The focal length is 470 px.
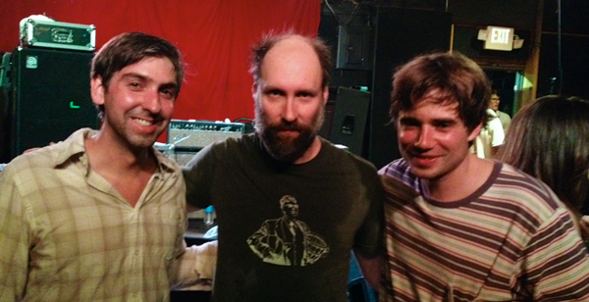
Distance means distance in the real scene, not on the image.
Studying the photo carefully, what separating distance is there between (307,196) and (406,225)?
0.31 meters

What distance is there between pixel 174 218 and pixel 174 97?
0.36 metres

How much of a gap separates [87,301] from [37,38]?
8.85ft

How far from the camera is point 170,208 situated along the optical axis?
1.41m

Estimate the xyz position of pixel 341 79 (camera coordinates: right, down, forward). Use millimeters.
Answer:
(563, -859, 5684)

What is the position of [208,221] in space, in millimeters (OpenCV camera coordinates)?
(-483, 395, 2648)

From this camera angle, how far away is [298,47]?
1.48 meters

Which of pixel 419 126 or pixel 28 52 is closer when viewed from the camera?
pixel 419 126

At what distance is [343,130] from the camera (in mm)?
4566

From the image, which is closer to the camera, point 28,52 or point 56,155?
point 56,155

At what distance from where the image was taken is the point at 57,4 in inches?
186

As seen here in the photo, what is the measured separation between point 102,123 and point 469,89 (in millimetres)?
1062

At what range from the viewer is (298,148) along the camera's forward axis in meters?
1.41

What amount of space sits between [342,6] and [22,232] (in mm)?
5046

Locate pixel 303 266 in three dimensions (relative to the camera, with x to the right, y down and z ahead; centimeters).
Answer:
(3, 35, 143)

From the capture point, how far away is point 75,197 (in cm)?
124

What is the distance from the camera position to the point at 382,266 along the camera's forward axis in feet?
4.99

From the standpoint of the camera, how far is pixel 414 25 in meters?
4.82

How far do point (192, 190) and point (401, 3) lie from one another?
5.00 metres

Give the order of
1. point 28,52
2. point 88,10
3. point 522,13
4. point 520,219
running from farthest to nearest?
point 522,13 > point 88,10 > point 28,52 > point 520,219

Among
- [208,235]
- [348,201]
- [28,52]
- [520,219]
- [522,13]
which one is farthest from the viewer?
[522,13]

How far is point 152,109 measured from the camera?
1292 millimetres

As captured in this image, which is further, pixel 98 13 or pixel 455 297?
pixel 98 13
